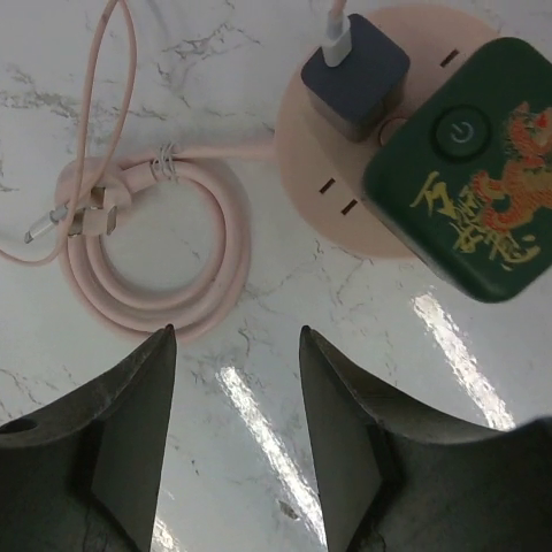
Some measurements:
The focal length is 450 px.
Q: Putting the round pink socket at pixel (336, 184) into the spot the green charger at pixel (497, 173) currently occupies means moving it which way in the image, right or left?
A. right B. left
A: A
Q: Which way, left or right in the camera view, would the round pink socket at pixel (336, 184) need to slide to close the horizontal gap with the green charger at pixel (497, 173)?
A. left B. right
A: B
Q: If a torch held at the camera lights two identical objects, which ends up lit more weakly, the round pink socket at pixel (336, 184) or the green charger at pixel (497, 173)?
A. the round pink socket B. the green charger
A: A
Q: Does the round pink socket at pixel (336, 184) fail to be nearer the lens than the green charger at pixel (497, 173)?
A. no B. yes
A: B
